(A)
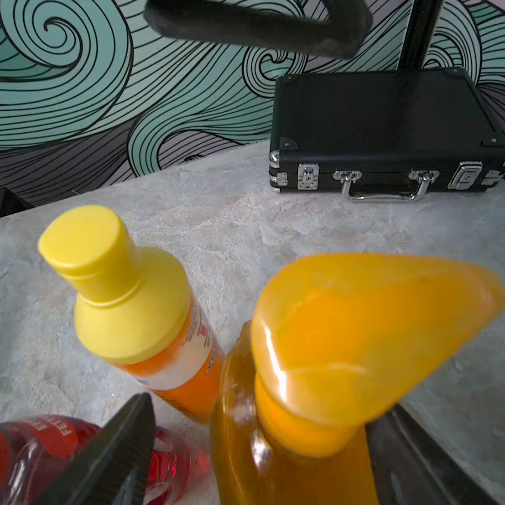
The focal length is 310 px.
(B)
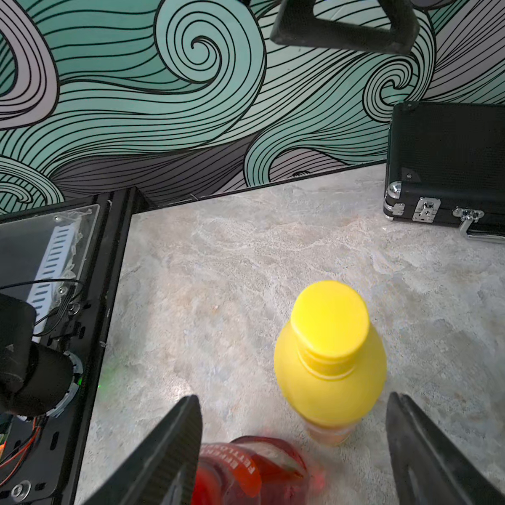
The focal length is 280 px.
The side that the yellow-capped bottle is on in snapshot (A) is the left.
